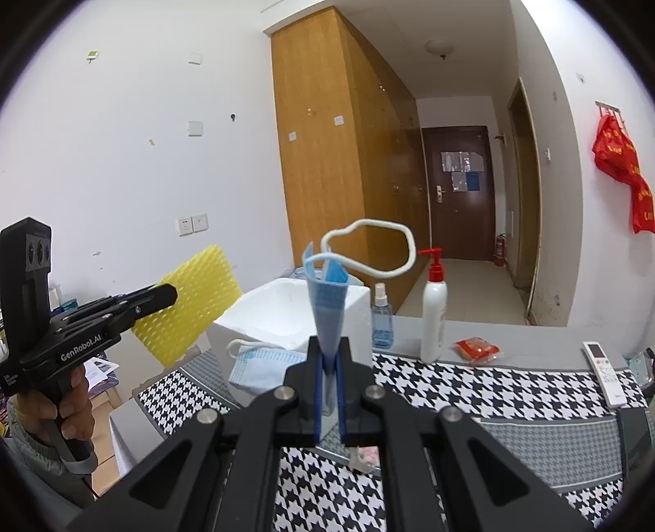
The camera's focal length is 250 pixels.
[request] Say the depth of the spot at (484, 249). (in cm) A rough figure will do. Answer in a sentence.
[reply] The z-distance from the camera to the spot at (484, 249) is 324 centimetres.
[request] For this photo, is the spot at (234, 197) or the blue face mask near (330, 311) closer to the camera? Answer in a sentence.
[reply] Of the blue face mask near (330, 311) and the spot at (234, 197), the one nearer the lens is the blue face mask near (330, 311).
[request] which one is more distant the spot at (360, 355) or the spot at (425, 123)
Answer in a sentence.
[reply] Of the spot at (360, 355) and the spot at (425, 123), the one farther from the camera is the spot at (425, 123).
[request] How far off is the spot at (412, 313) from whoever took this picture, in cm? A rough figure will do. Answer in a sentence.
[reply] Seen from the camera, the spot at (412, 313) lies at a depth of 214 centimetres.
[request] 100 centimetres: is the spot at (303, 184) farther than that from the camera?
[reply] Yep
[request] The spot at (156, 96) — depth, in cm? A rough figure will do. Answer in a sentence.
[reply] In this image, the depth of the spot at (156, 96) is roughly 77 centimetres.
[request] Roughly how far is the blue face mask near (330, 311) from the spot at (484, 249) in the actual scene, in cm? A rough figure will do. Answer in a sentence.
[reply] The blue face mask near (330, 311) and the spot at (484, 249) sit about 396 centimetres from each other.
[request] What distance is there between the spot at (412, 313) and the spot at (156, 96), in cm? A rough figure will do. Answer in a sentence.
[reply] The real-world distance between the spot at (412, 313) and the spot at (156, 96) is approximately 243 centimetres.
